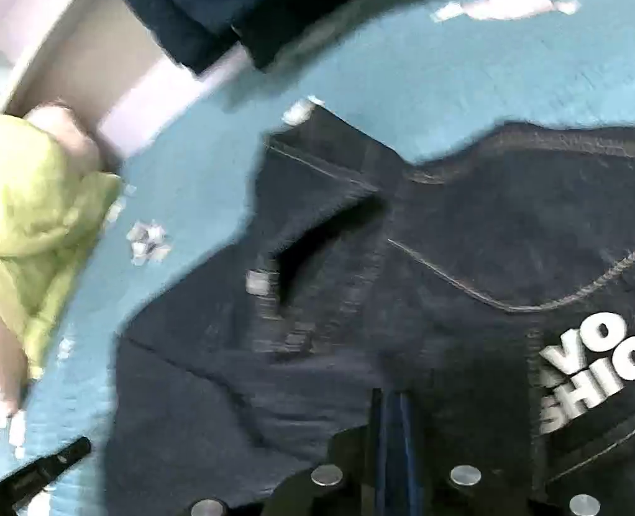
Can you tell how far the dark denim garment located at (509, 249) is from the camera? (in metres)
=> About 0.166 m from the camera.
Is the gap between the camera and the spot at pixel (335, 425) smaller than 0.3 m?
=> Yes
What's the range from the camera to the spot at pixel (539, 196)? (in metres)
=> 0.171 m, roughly.
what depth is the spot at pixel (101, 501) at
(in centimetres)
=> About 27.8 cm from the camera.
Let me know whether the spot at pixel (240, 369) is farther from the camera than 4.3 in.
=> Yes
